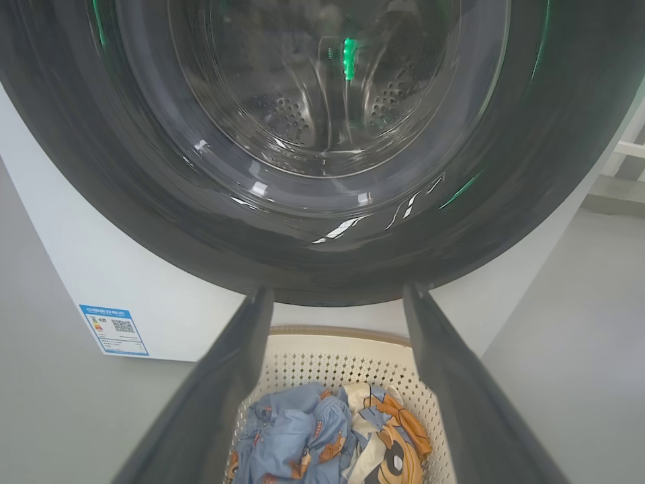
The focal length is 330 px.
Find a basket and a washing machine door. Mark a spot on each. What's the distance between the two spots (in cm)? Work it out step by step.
Basket: pixel (333, 355), depth ≈ 47.6 cm
Washing machine door: pixel (86, 155), depth ≈ 27.9 cm
Gap in the image plane ≈ 30.9 cm
Depth gap = 47.6 - 27.9 = 19.7 cm
Distance = √(gap in the image plane² + depth gap²) = √(30.9² + 19.7²) = 36.6 cm
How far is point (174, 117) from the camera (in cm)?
30.7
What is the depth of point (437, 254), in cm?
33.0
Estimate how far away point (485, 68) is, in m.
0.264
